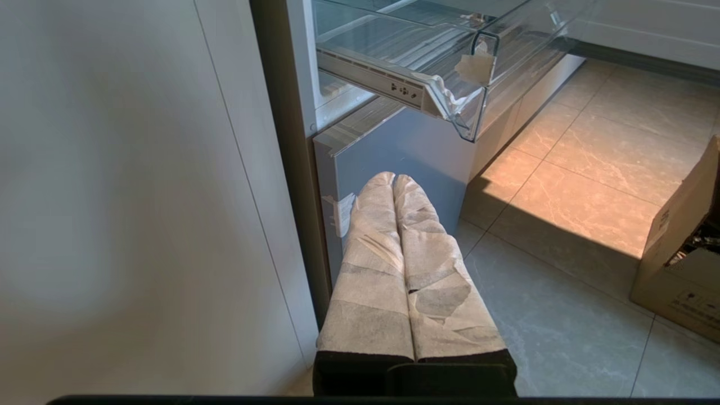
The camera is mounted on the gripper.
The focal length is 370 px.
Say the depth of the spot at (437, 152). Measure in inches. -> 32.3
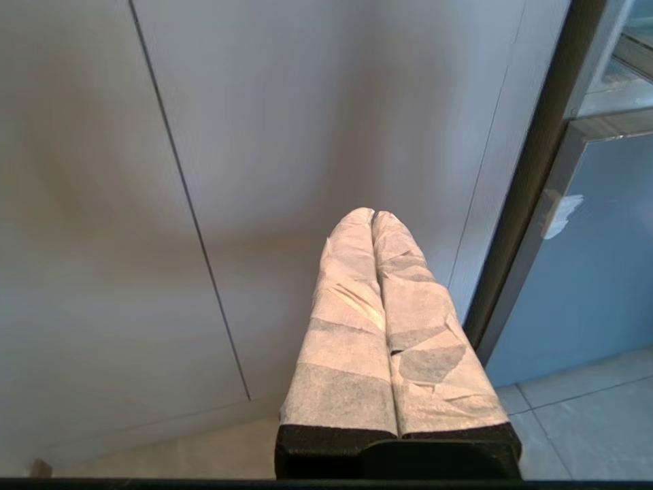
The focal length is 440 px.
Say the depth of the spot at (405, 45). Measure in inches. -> 20.4
